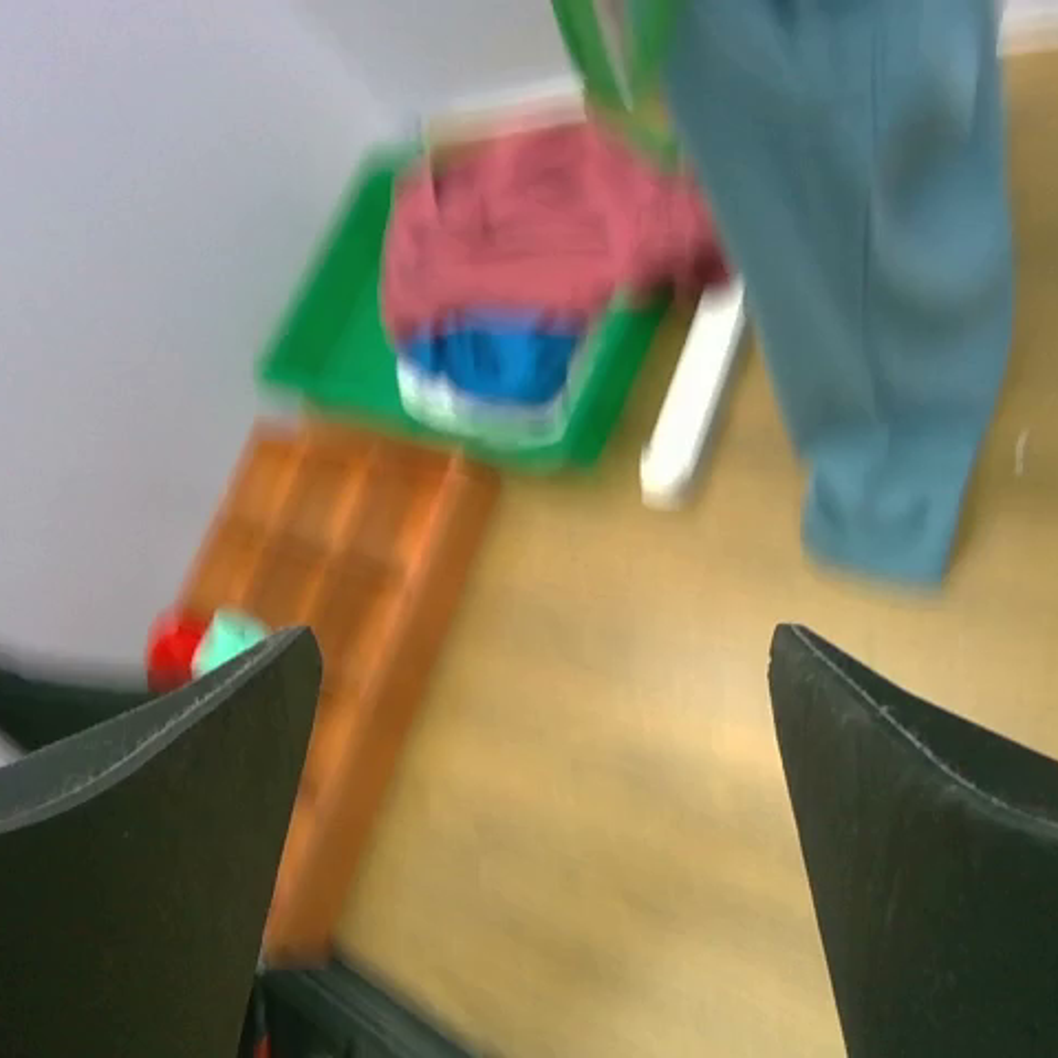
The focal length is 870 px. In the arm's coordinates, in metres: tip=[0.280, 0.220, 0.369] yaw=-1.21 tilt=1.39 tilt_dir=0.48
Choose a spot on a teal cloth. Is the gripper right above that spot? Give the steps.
Teal cloth: pixel (838, 122)
Where the gripper would land: (938, 860)
Gap right in the image ≈ 0.054 m (measured in the arm's xy plane; from this camera angle, the point appears left of the landing spot)
Gap up in the image ≈ 0.219 m
Image right, in the arm's axes = (cos(yaw), sin(yaw)) = (cos(-1.21), sin(-1.21)) = (0.353, -0.936)
Image up, in the arm's axes = (-sin(yaw), cos(yaw)) = (0.936, 0.353)
Move = gap right × image right + gap up × image up = 0.054 × (0.353, -0.936) + 0.219 × (0.936, 0.353) = (0.224, 0.027) m
Goal = tip + move = (0.280, 0.220) + (0.224, 0.027) = (0.504, 0.247) m
Length of the move = √(0.224² + 0.027²) = 0.226 m
Lined up (within 0.02 m)? 0.226 ≥ 0.02, so no
